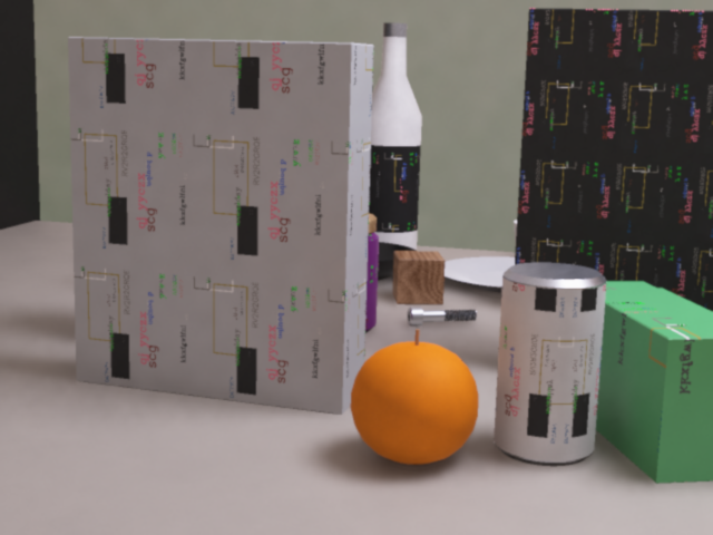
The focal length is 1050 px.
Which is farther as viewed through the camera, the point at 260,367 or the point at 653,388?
the point at 260,367

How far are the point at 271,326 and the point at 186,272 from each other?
76 millimetres

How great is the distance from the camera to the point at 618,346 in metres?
0.700

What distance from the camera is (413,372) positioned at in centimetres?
63.8

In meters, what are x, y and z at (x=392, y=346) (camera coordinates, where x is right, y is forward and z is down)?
(0.023, 0.668, 0.050)

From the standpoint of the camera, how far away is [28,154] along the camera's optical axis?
1.573m

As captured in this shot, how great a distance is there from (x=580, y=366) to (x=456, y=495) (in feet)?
0.380

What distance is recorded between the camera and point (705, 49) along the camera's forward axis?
0.789 m

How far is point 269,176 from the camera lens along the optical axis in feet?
2.431

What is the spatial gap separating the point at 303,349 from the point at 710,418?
0.282 m

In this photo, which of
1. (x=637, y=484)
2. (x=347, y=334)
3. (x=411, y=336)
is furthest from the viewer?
(x=411, y=336)

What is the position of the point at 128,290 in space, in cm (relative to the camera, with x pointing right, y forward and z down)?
(-17.2, 79.0, 1.7)

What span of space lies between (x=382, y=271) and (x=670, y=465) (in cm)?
58.4

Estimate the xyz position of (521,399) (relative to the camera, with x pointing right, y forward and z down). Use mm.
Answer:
(105, 666, 84)

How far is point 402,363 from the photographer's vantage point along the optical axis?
0.643 meters

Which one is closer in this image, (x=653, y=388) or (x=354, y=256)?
(x=653, y=388)

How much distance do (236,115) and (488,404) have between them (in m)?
0.285

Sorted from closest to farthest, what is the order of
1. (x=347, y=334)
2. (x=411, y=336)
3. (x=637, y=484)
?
(x=637, y=484), (x=347, y=334), (x=411, y=336)

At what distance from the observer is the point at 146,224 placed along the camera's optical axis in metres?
0.776

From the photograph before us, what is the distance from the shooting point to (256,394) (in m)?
0.774

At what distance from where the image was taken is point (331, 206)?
0.731m

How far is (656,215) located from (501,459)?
0.258 metres
